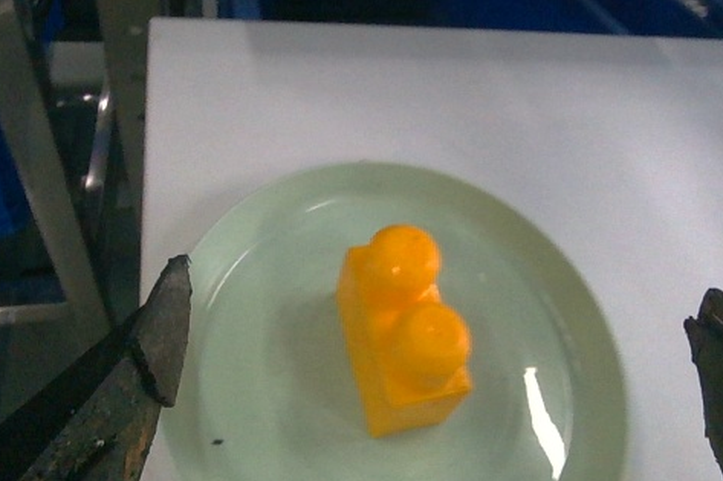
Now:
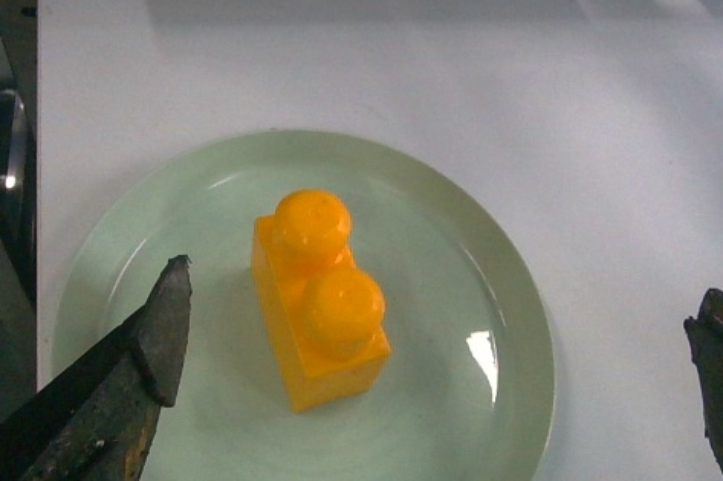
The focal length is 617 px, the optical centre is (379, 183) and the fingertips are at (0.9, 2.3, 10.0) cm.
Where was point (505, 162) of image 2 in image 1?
[583, 207]
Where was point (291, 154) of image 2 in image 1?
[380, 188]
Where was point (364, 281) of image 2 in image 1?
[453, 318]
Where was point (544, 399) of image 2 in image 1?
[616, 448]
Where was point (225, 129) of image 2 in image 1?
[316, 157]
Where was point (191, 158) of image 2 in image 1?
[286, 184]
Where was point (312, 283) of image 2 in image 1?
[403, 315]
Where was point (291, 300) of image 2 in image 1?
[379, 330]
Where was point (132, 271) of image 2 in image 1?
[226, 288]
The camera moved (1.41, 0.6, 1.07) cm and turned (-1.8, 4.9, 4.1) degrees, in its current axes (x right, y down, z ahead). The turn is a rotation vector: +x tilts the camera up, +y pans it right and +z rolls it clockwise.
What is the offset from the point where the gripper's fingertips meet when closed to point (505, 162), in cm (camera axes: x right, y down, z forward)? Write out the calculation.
In image 1: (583, 207)
Lens distortion: small
Without the rotation = (583, 207) rotated by (1.8, -4.9, -4.1) degrees = (526, 175)
Disparity in x = 526 - 505 = 21 px
Pixels from centre = 526 - 379 = 147 px
Depth = (focal length * move right - pixels from centre * move ahead) / disparity = (617 * 1.41 - 147 * 1.07) / 21 = (869.97 - 157.29) / 21 = 712.68 / 21 = 33.9 cm
Right of the camera = (x - centre x) * depth / focal length = (505 - 379) * 33.9 / 617 = 6.9 cm
Down from the camera = (y - centre y) * depth / focal length = (162 - 183) * 33.9 / 617 = -1.2 cm
From the fingertips = (right, down, depth) - fingertips = (6.9, -1.2, 33.9) - (0.9, 2.3, 10.0) = (6.0, -3.5, 23.9) cm
Between the fingers? no
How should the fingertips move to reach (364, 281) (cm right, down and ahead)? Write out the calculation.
In image 1: (453, 318)
Lens distortion: small
Without the rotation = (453, 318) rotated by (1.8, -4.9, -4.1) degrees = (408, 293)
Disparity in x = 408 - 364 = 44 px
Pixels from centre = 408 - 379 = 29 px
Depth = (focal length * move right - pixels from centre * move ahead) / disparity = (617 * 1.41 - 29 * 1.07) / 44 = (869.97 - 31.03) / 44 = 838.94 / 44 = 19.1 cm
Right of the camera = (x - centre x) * depth / focal length = (364 - 379) * 19.1 / 617 = -0.5 cm
Down from the camera = (y - centre y) * depth / focal length = (281 - 183) * 19.1 / 617 = 3.0 cm
From the fingertips = (right, down, depth) - fingertips = (-0.5, 3.0, 19.1) - (0.9, 2.3, 10.0) = (-1.4, 0.7, 9.1) cm
Between the fingers? no
